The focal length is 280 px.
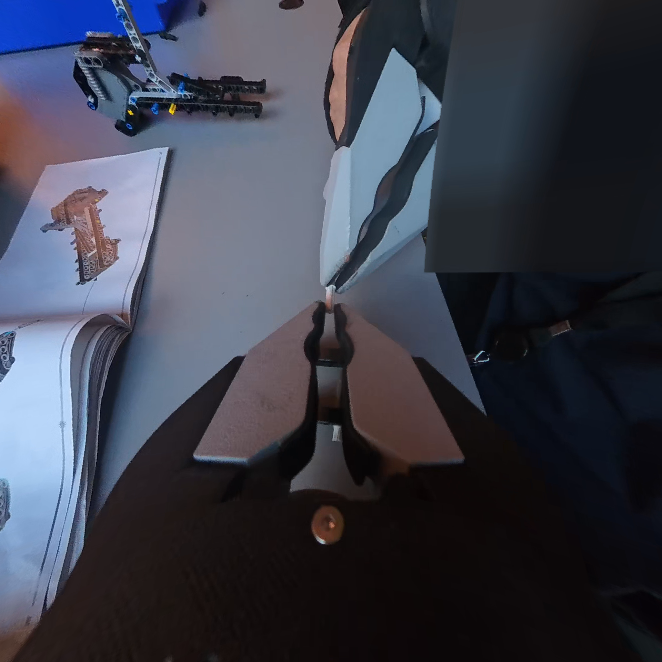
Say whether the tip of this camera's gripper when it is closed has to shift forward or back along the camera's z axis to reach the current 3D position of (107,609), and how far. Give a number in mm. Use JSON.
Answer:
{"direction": "back", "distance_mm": 112}

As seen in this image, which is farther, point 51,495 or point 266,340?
point 51,495

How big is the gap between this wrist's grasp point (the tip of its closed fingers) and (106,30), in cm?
52.8

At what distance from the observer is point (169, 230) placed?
0.24 metres

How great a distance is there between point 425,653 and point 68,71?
601mm

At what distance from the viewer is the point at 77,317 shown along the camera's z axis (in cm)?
17.1

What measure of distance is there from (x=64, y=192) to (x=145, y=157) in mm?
81

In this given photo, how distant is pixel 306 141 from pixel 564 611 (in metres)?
0.33

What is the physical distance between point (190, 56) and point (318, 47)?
0.16m

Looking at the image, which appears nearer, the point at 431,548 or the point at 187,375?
the point at 431,548

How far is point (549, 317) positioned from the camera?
0.733 feet

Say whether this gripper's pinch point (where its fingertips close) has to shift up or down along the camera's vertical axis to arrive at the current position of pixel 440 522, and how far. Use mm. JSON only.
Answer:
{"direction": "down", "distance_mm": 50}

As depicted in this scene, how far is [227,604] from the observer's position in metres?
0.04

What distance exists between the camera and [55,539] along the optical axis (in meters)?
0.14

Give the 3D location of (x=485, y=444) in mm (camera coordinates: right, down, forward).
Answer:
(38, 28, 68)

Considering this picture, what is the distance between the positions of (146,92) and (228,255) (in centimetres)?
19.8

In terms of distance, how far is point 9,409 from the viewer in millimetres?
155

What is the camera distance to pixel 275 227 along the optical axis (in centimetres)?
22.9

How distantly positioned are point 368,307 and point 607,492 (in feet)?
0.66

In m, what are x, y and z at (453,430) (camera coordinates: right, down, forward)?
(0.031, 0.025, 0.071)

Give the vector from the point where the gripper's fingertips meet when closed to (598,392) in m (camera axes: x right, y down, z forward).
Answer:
(0.181, 0.057, 0.035)

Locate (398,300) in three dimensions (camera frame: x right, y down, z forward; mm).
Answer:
(47, -21, 196)

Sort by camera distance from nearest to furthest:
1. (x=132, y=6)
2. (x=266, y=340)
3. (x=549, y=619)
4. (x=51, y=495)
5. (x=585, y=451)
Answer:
(x=549, y=619) → (x=266, y=340) → (x=51, y=495) → (x=585, y=451) → (x=132, y=6)

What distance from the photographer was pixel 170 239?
0.760 feet

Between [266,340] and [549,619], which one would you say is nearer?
[549,619]

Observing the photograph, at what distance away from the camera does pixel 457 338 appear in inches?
7.15

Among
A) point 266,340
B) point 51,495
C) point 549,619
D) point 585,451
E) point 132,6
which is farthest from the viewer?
point 132,6
